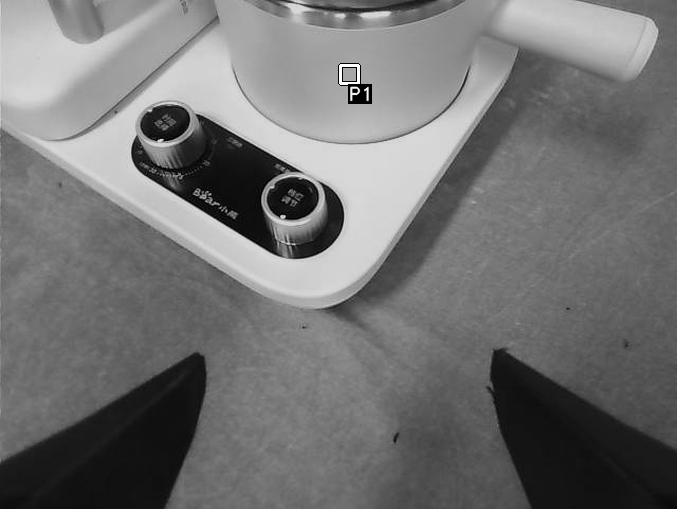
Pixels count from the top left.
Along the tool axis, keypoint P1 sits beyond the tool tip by 0.148 metres.
